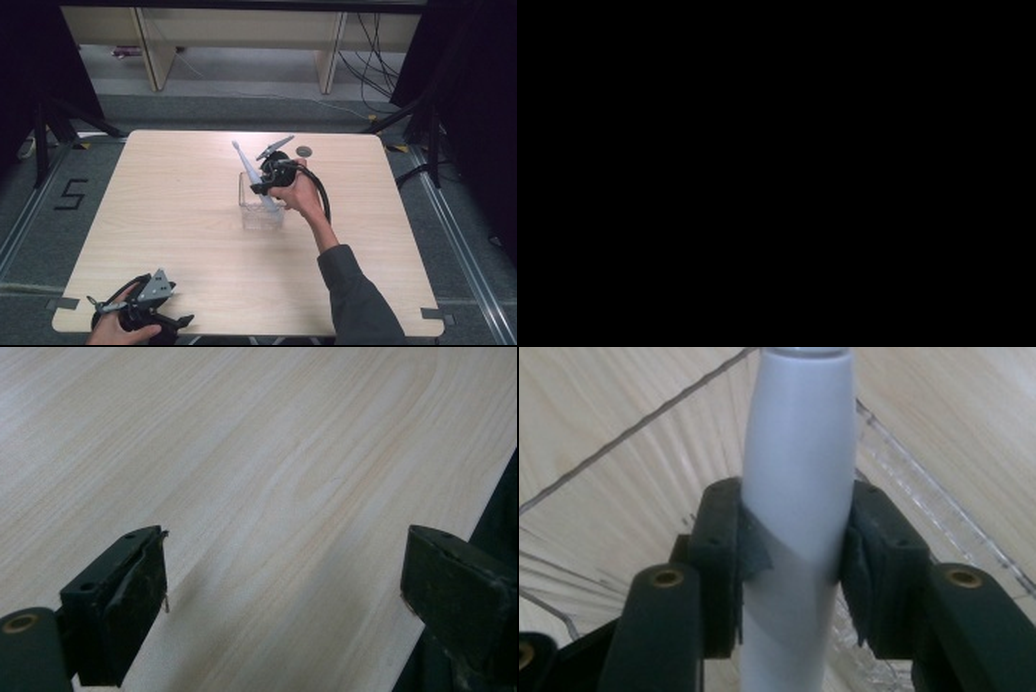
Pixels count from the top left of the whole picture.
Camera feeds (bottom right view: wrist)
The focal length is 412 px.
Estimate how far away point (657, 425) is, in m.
0.232
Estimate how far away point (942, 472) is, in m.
0.215
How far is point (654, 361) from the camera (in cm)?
25.0
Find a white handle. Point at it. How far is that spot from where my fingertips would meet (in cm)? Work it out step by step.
Where the fingertips would meet: at (783, 514), depth ≈ 11.2 cm
White handle: at (800, 472), depth ≈ 8.1 cm
Ahead = object depth − fingertip depth = 8.1 − 11.2 = -3.1 cm
Right of the fingertips ≈ 0.1 cm
Down from the fingertips ≈ -1.1 cm
Straight-line distance = √(ahead² + right² + down²) = √((-3.1)² + 0.1² + (-1.1)²) = 3.3 cm
